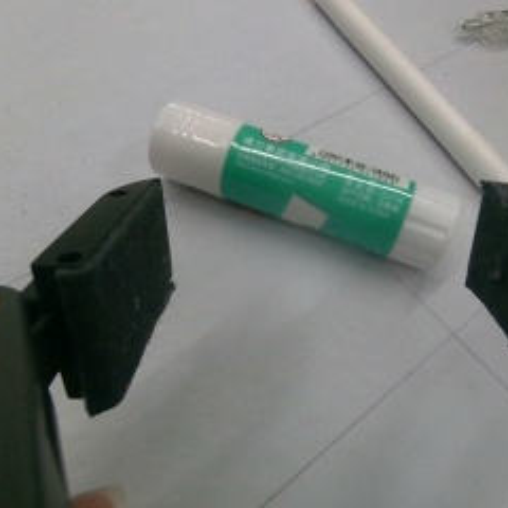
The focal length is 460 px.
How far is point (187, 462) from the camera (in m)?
0.115
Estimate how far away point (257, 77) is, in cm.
19.4
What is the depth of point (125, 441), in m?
0.116
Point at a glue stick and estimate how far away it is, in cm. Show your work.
Pixel: (301, 185)
Edge pixels: (151, 132), (448, 236)
Apparent size = √((448 − 151)² + (236 − 132)²) = 315 px
Real size ≈ 9.5 cm
Distance from the camera = focal length × real size / apparent size = 460 × 9.5 / 315 = 13.9 cm
